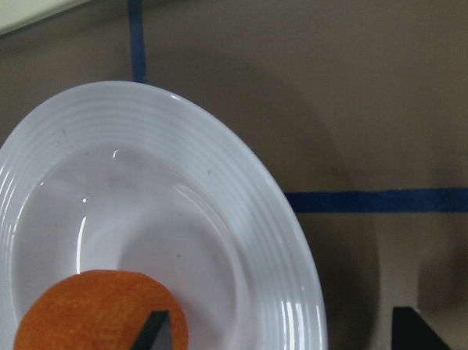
how much the gripper must go left-right, up-down and front-back for touching the round white plate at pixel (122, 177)? I need it in cm. No need to be exact. Just the number. Count right and up and forward as positive.
=> -8, 6, 4
Right or left: which way to slide the gripper toward the orange?
=> left
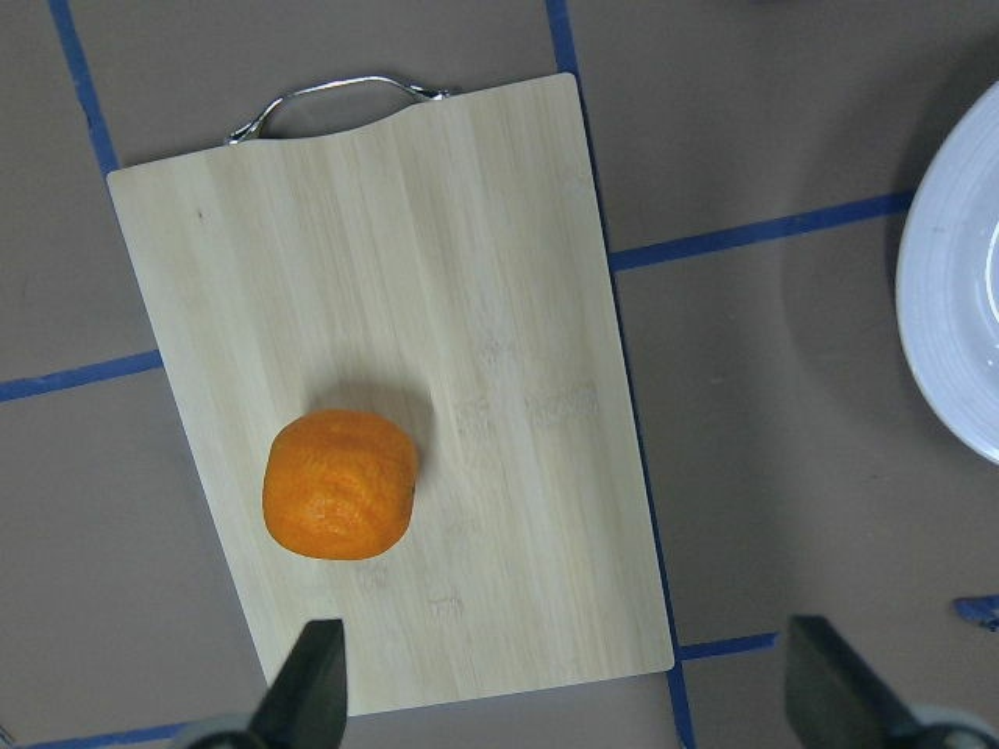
how much the gripper must go left-right, up-down and front-back for touching the round white plate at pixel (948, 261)? I need it in cm. No need to be exact. Just the number. Positive means right and up and forward.
=> 20, 9, 19
Right or left: which way to slide the gripper toward the orange?
=> left
